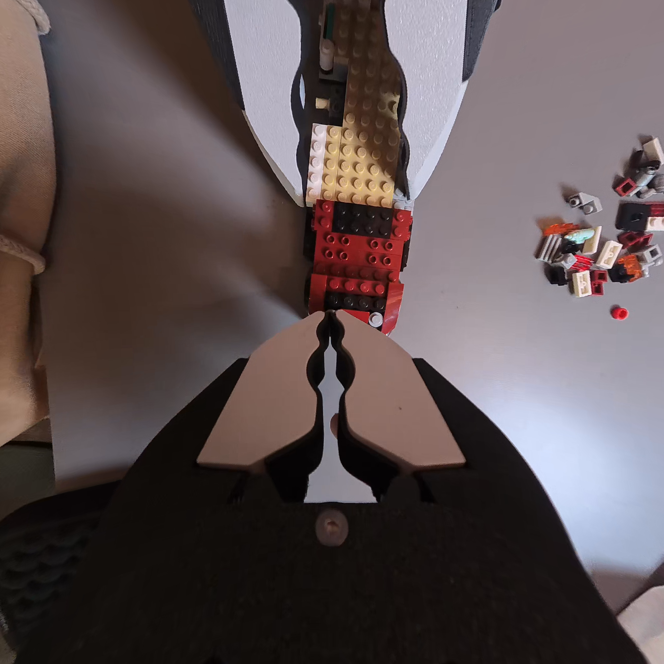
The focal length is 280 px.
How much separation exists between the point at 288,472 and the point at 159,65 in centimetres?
22.7

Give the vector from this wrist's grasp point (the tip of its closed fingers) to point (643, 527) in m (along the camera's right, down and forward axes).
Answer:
(0.238, 0.157, 0.068)

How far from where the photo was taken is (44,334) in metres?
0.179

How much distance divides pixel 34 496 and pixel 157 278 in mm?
285

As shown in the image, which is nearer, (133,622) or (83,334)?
(133,622)

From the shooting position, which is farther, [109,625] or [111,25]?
[111,25]

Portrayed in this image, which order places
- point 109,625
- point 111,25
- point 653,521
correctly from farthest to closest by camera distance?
point 653,521 > point 111,25 > point 109,625

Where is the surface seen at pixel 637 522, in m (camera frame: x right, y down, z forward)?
(0.232, 0.145, 0.212)

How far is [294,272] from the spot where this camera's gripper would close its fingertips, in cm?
5.2

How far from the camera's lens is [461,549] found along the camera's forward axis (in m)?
0.047

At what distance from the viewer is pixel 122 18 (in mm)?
156

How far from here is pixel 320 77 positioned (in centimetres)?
15.9

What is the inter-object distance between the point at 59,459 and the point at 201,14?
0.262 m

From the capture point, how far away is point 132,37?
158 mm

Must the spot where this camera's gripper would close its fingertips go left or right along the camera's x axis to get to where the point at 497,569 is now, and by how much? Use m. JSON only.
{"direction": "right", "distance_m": 0.027}

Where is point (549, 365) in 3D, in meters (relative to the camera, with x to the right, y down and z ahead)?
(0.150, 0.023, 0.192)

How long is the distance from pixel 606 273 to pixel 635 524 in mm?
195

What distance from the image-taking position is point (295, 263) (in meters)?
0.178

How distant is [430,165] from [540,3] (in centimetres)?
13.1

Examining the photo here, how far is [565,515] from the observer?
0.686 feet

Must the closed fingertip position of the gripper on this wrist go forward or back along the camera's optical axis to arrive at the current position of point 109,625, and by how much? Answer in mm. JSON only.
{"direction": "back", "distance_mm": 105}

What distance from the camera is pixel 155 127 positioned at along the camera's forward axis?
16.5 centimetres

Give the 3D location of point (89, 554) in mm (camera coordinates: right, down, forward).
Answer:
(-43, 39, 49)

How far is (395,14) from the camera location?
0.094 meters

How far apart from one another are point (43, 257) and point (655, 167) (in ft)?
1.214

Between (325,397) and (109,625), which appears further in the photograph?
(325,397)

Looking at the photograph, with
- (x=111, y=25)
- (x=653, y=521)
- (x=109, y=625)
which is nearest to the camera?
(x=109, y=625)
